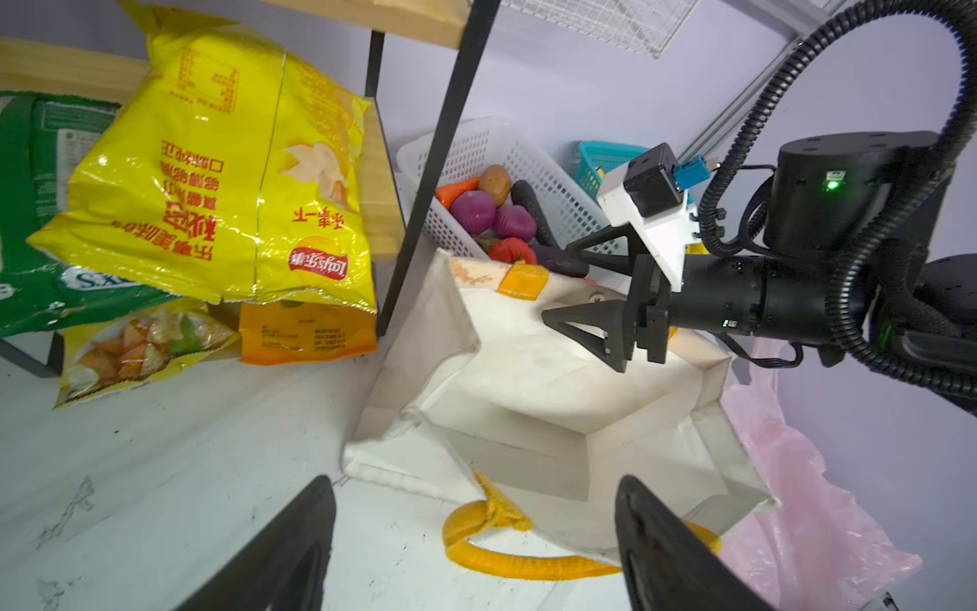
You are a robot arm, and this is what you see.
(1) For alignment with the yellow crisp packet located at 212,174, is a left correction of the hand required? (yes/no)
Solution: Yes.
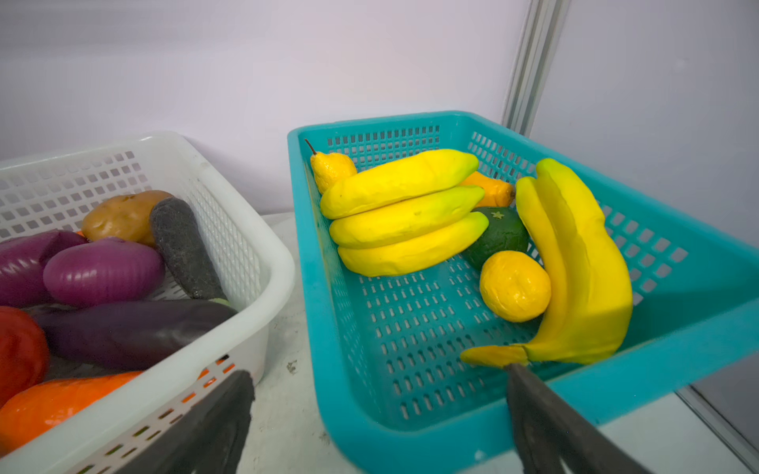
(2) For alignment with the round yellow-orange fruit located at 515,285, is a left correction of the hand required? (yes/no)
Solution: No.
